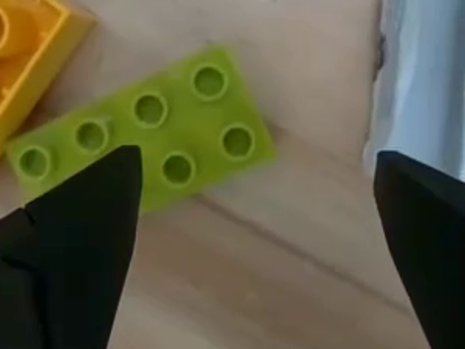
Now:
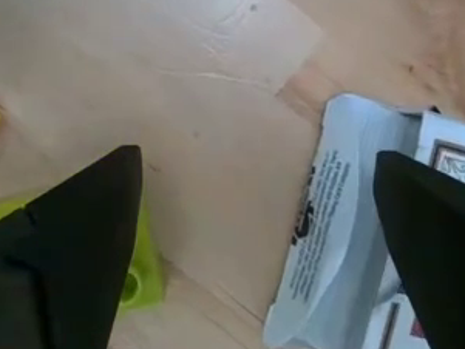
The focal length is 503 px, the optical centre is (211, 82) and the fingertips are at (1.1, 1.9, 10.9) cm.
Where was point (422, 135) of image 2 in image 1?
out of view
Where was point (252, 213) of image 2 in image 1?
[334, 61]
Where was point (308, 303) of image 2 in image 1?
[391, 117]
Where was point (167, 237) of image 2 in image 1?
[267, 100]
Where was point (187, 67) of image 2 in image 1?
out of view
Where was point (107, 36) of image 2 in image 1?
out of view
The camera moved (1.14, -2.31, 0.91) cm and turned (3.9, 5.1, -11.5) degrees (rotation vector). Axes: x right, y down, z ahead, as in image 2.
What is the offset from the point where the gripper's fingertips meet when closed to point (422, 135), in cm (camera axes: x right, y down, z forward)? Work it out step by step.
Same point in image 1: out of view, so can't triangulate
Depth by eye ≈ 10.9 cm
Right of the camera = (x - centre x) * depth / focal length = (422 - 211) * 10.9 / 503 = 4.6 cm
Down from the camera = (y - centre y) * depth / focal length = (135 - 82) * 10.9 / 503 = 1.1 cm
From the fingertips = (right, down, depth) - fingertips = (4.6, 1.1, 10.9) - (1.1, 1.9, 10.9) = (3.5, -0.8, 0.0) cm
If I closed now, would that point be between the fingertips? maybe
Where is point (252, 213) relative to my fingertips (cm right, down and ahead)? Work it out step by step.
Same point in image 1: (334, 61)
Lens distortion: small
Without the rotation = (334, 61) rotated by (-3.9, -5.1, 11.5) degrees = (286, 115)
Parallax in y = 115 - 213 = -98 px
Pixels from centre = 115 - 82 = 33 px
Depth = (focal length * move down - pixels from centre * move ahead) / parallax = (503 * (-2.31) - 33 * 0.91) / (-98) = (-1161.93 - 30.03) / (-98) = -1191.96 / (-98) = 12.2 cm
Right of the camera = (x - centre x) * depth / focal length = (252 - 211) * 12.2 / 503 = 1.0 cm
Down from the camera = (y - centre y) * depth / focal length = (213 - 82) * 12.2 / 503 = 3.2 cm
From the fingertips = (right, down, depth) - fingertips = (1.0, 3.2, 12.2) - (1.1, 1.9, 10.9) = (-0.1, 1.3, 1.3) cm
If I closed now, would that point be between the fingertips? maybe
